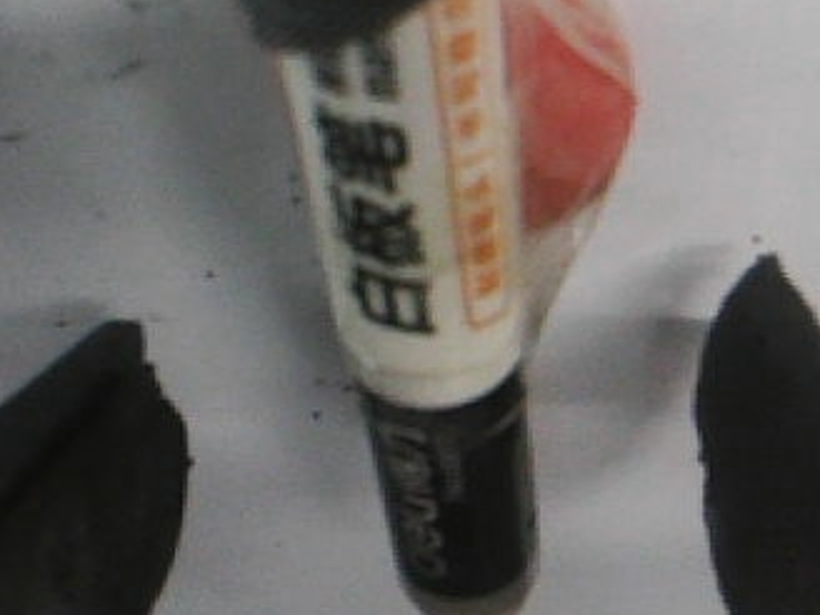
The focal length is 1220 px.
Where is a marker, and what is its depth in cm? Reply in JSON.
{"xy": [403, 111], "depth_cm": 8.0}
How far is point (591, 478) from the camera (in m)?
0.153
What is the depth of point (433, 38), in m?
0.077
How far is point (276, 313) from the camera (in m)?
0.133
